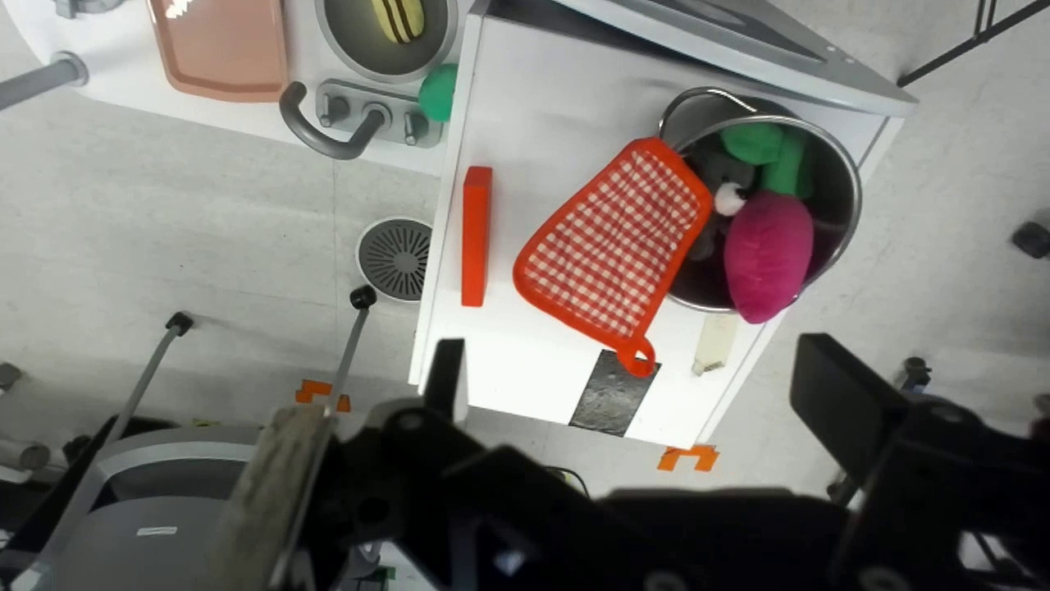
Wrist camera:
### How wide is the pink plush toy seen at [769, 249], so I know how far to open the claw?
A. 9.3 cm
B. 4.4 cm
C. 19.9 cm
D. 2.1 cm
B

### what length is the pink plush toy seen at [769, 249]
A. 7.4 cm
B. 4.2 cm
A

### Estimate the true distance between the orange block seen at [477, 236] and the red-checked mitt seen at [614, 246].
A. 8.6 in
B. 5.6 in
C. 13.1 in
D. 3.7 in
D

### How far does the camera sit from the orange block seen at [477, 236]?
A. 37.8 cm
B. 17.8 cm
A

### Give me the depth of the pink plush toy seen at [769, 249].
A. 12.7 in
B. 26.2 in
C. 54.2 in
A

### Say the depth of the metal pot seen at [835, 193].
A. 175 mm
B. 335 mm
B

